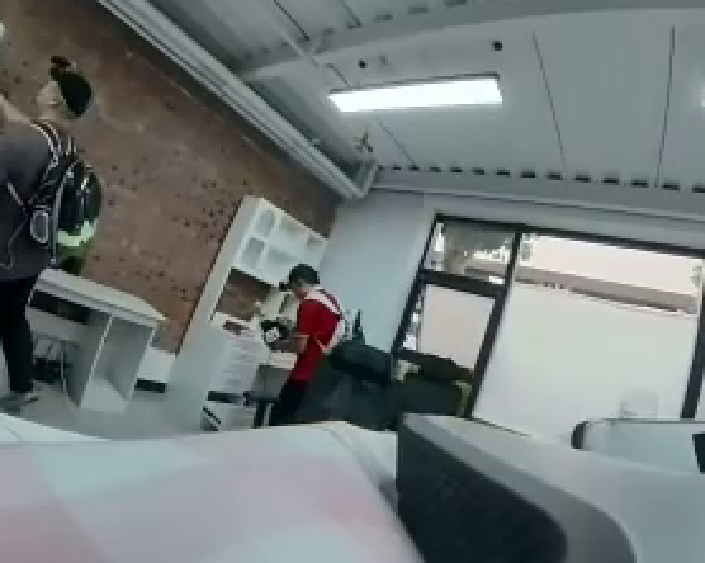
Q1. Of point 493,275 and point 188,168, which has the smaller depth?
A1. Point 188,168.

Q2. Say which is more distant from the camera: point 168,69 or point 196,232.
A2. Point 196,232.

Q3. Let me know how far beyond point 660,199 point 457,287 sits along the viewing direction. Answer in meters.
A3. 1.14 meters.

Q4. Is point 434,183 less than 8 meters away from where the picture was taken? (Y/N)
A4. Y.

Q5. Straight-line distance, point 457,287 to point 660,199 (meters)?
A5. 1.82 meters.

